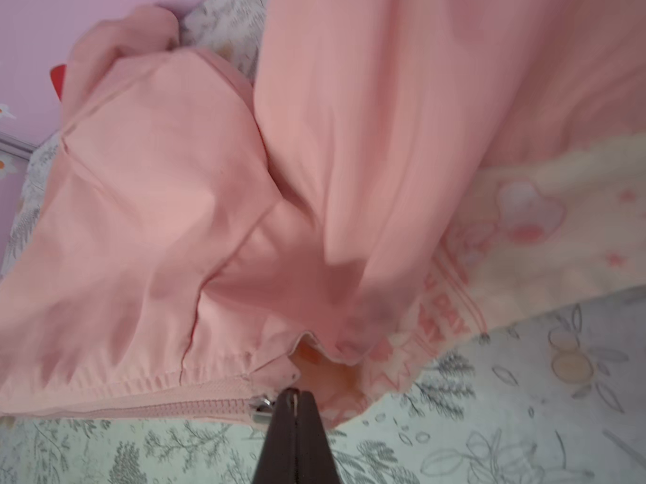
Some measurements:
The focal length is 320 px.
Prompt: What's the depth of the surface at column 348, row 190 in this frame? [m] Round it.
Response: Its depth is about 0.15 metres.

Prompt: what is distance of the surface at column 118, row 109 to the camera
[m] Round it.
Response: The camera is 0.23 metres from the surface at column 118, row 109.

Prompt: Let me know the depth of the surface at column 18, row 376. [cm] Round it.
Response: About 20 centimetres from the camera.

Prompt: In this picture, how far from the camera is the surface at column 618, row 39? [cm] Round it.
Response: Its depth is about 15 centimetres.

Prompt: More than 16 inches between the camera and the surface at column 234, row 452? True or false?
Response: False

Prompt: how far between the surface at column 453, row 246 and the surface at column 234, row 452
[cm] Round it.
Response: About 19 centimetres, straight-line.

